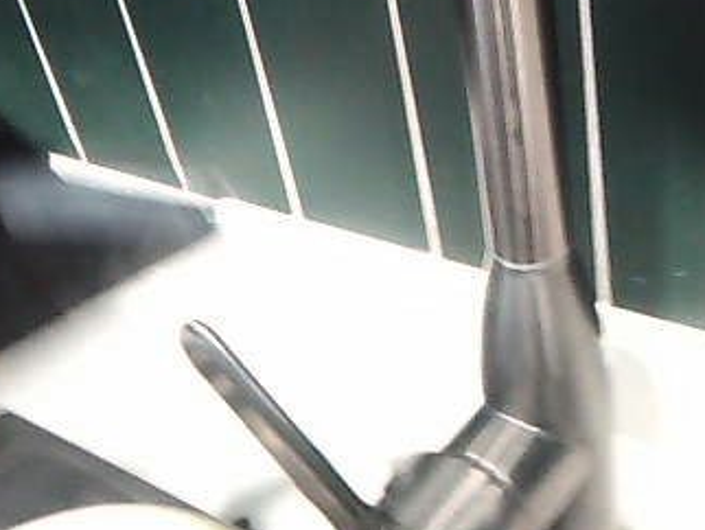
Q: Please report the distance between the lens and the faucet at (x=519, y=307). Roughly is fine. Reply in plain English.
A: It's 11 inches away.
Q: I need the actual distance from the spot at (x=344, y=517) to the spot at (x=430, y=272), not the on-screen one. Roughly is fine. Reply in plain English.
A: 7 inches
Q: Could you estimate how far the spot at (x=84, y=90) is from the camera? Roughly is fine. Reply in plain English.
A: Maybe 21 inches.
Q: Who's closer to the camera, the spot at (x=189, y=110) or the spot at (x=344, y=517)? Reply in plain English.
A: The spot at (x=344, y=517) sits closer.
Q: I'd like the distance from the camera to the spot at (x=465, y=515). Roughly is fine. Reply in plain English.
A: Somewhere near 11 inches.
